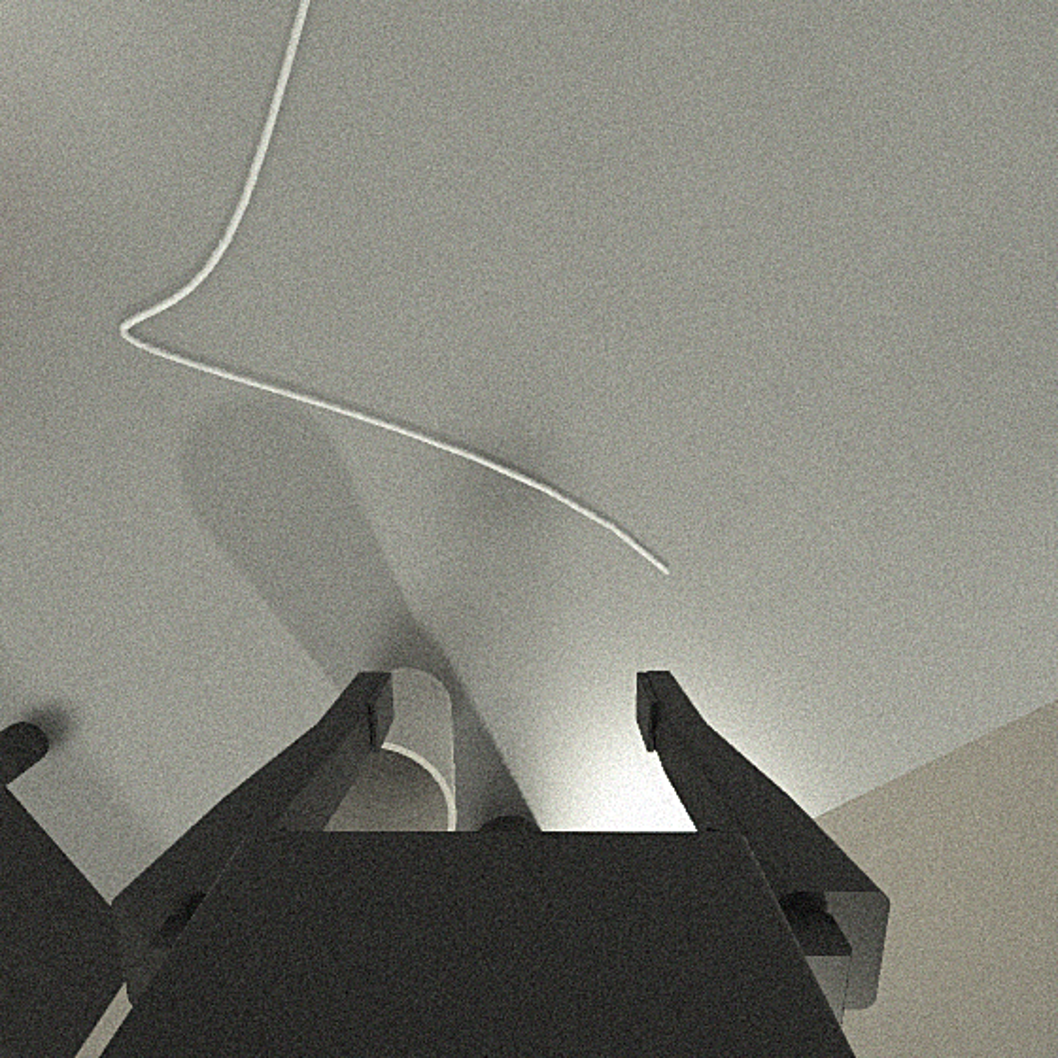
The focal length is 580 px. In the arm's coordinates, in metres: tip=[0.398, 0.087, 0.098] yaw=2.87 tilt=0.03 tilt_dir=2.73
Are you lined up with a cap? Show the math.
Cap: pixel (19, 750)
Where the gripper would land: (512, 541)
Offset right in the picture: about -0.266 m
Offset up in the picture: about -0.108 m
Picture right, in the arm's axes = (cos(yaw), sin(yaw)) = (cos(2.87), sin(2.87)) = (-0.963, 0.268)
Picture up, in the arm's axes = (-sin(yaw), cos(yaw)) = (-0.268, -0.963)
Move = offset right * picture right + offset up * picture up = -0.266 * (-0.963, 0.268) + (-0.108) * (-0.268, -0.963) = (0.285, 0.033) m
New position = tip + move = (0.398, 0.087) + (0.285, 0.033) = (0.683, 0.120) m
Length of the move = sqrt(0.285^2 + 0.033^2) = 0.287 m
Lined up (within 0.02 m)? 0.287 >= 0.02, so no
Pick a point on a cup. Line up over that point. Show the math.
Cup: pixel (399, 779)
Where the gripper would land: (512, 541)
Offset right in the picture: about -0.061 m
Offset up in the picture: about -0.123 m
Picture right, in the arm's axes = (cos(yaw), sin(yaw)) = (cos(2.87), sin(2.87)) = (-0.963, 0.268)
Picture up, in the arm's axes = (-sin(yaw), cos(yaw)) = (-0.268, -0.963)
Move = offset right * picture right + offset up * picture up = -0.061 * (-0.963, 0.268) + (-0.123) * (-0.268, -0.963) = (0.092, 0.102) m
New position = tip + move = (0.398, 0.087) + (0.092, 0.102) = (0.490, 0.189) m
Length of the move = sqrt(0.092^2 + 0.102^2) = 0.137 m
Lined up already (within 0.02 m)? 0.137 >= 0.02, so no
